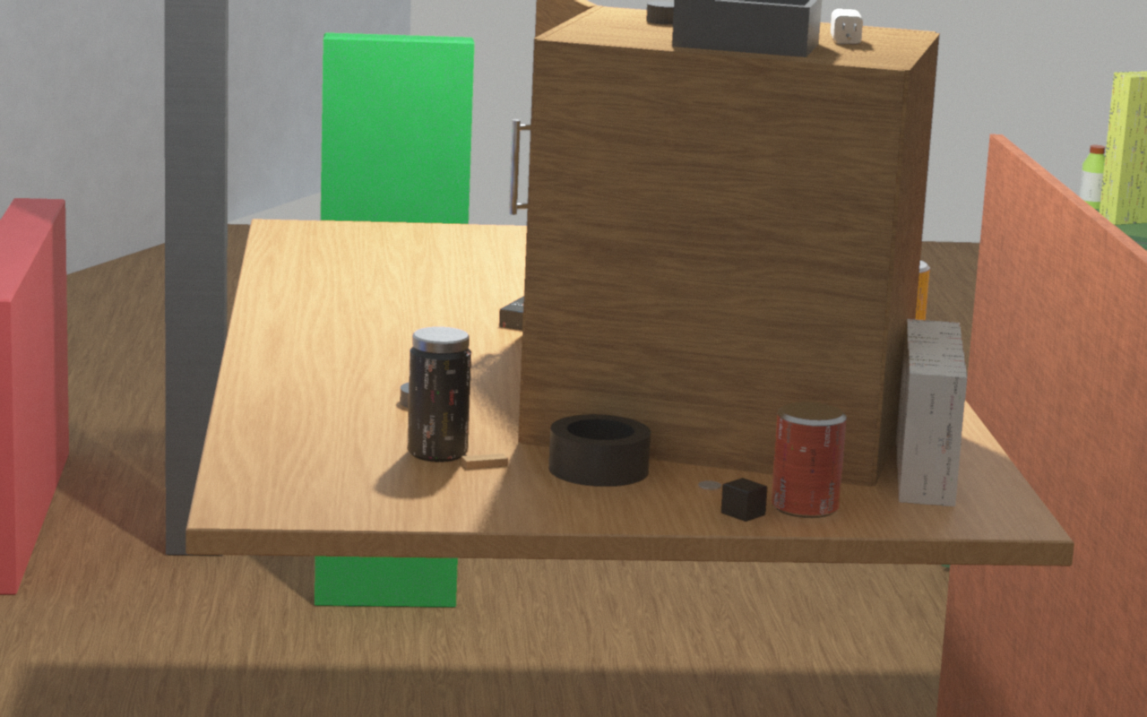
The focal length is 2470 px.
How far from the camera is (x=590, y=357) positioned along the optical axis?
2.806 metres

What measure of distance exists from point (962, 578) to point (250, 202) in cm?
401.2

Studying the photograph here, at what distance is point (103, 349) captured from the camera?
6157 mm

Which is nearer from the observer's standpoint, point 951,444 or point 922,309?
point 951,444

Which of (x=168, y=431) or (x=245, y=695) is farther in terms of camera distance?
(x=168, y=431)

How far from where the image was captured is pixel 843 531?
261.9 cm

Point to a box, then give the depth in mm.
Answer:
(931,412), 2683 mm

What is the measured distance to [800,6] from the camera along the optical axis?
2.674 meters

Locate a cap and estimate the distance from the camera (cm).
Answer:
(659, 12), 286.8 cm

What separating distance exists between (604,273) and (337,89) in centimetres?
166.6

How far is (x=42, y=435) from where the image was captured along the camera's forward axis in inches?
193.74

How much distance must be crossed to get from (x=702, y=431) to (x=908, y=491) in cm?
24.5

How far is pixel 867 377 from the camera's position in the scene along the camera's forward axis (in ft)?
8.955

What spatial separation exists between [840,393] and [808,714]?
1.604 meters

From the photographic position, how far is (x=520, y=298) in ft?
11.099

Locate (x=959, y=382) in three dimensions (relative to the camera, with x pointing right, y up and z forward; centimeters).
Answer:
(41.6, -2.6, 267.0)

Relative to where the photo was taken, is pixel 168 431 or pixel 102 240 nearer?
pixel 168 431

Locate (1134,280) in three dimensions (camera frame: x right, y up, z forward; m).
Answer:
(0.722, 0.101, 3.185)

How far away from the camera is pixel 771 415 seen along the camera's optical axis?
2.769 meters
